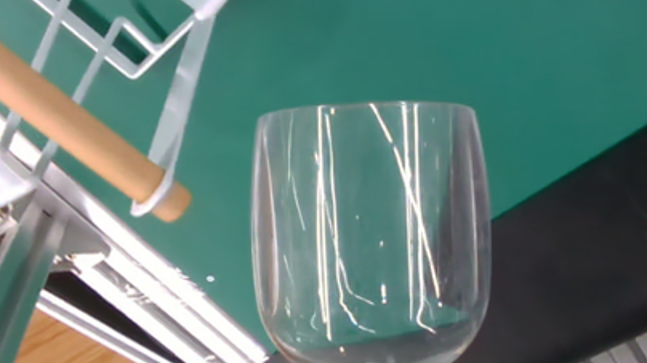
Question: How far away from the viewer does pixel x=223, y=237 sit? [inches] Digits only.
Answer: 19.9

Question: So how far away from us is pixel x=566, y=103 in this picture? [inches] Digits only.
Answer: 17.5

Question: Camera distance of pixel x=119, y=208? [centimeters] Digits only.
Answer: 48.7

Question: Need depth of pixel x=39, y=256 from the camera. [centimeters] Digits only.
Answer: 44.6

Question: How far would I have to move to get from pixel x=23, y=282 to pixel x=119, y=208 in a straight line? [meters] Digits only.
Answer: 0.083

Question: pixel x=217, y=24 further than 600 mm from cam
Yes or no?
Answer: no

